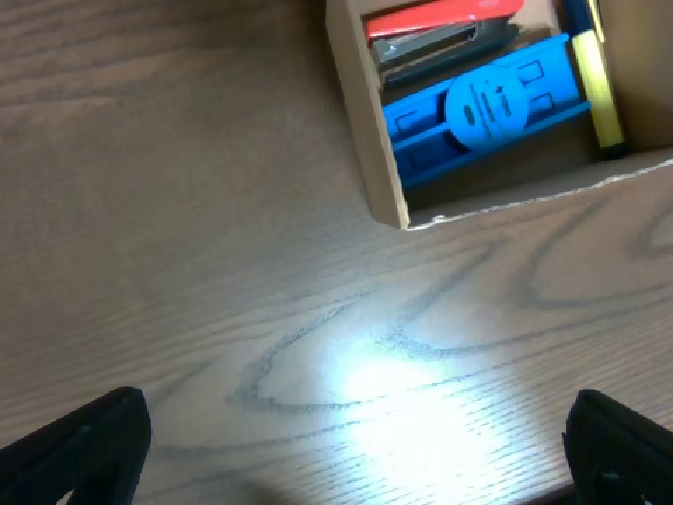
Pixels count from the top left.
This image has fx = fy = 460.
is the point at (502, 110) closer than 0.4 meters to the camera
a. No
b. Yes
b
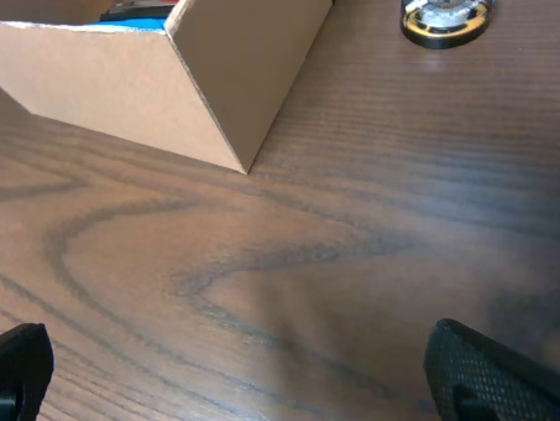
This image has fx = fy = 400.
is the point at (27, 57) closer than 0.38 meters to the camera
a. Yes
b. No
a
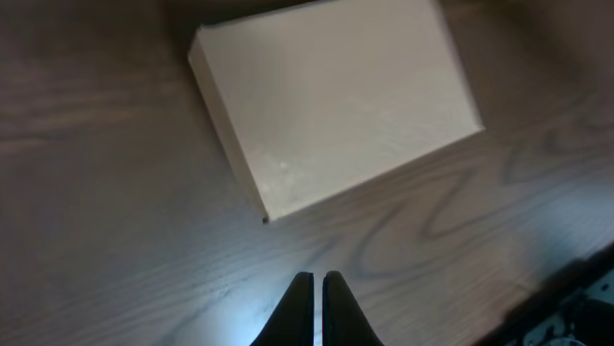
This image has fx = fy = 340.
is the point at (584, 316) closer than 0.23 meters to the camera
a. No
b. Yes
a
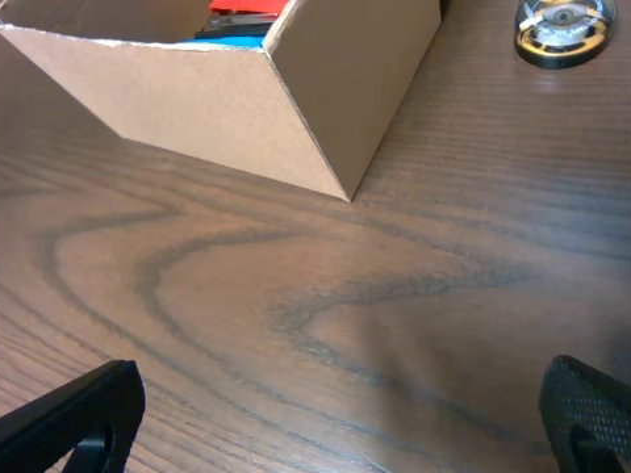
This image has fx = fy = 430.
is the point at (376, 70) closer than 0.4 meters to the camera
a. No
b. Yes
b
